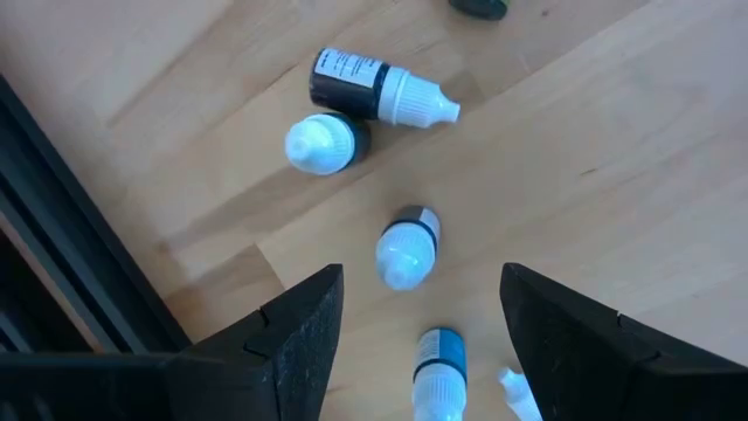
* **width of the white-capped blue bottle at x=409, y=241 in scene:** 1.9 cm.
* **the white-capped blue bottle at x=409, y=241 z-depth:** 12.0 cm.
